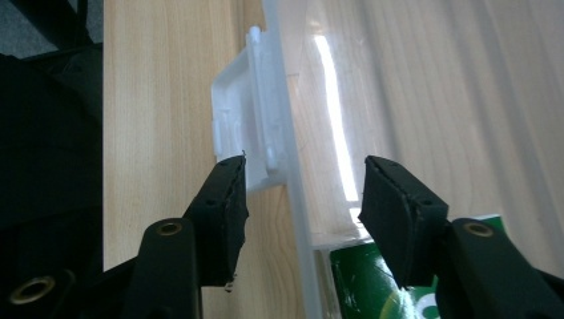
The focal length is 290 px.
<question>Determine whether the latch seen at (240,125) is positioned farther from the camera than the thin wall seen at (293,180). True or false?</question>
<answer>true</answer>
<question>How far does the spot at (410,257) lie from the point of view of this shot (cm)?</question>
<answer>Roughly 7.3 centimeters.</answer>
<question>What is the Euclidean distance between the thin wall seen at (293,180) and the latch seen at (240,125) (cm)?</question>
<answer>Around 5.7 centimeters, point to point.</answer>
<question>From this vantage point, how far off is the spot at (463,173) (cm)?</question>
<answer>Depth: 20.5 centimeters.</answer>
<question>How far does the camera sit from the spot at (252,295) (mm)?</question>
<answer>Roughly 189 millimeters from the viewpoint.</answer>
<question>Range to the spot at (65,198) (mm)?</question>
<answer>Around 235 millimeters.</answer>
